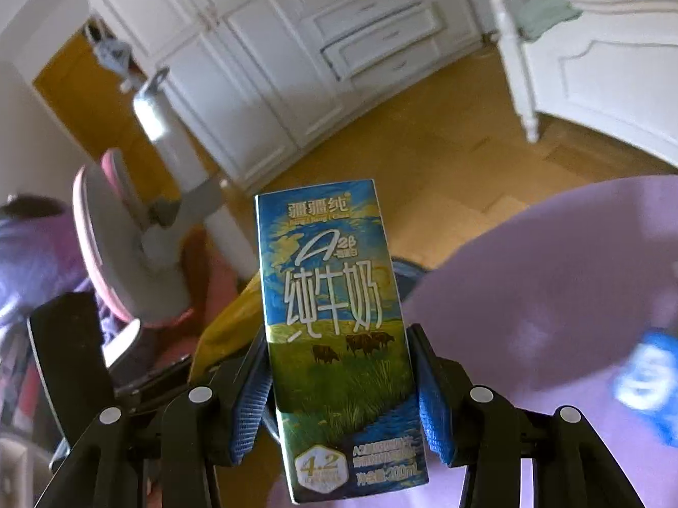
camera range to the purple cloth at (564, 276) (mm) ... 179
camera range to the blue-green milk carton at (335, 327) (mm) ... 105
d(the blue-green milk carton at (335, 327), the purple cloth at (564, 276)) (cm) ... 17.7
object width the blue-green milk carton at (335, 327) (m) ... 0.047
